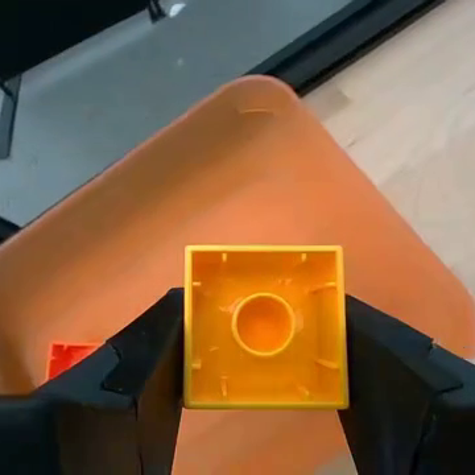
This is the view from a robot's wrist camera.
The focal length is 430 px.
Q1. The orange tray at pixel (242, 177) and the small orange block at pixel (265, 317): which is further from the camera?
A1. the orange tray

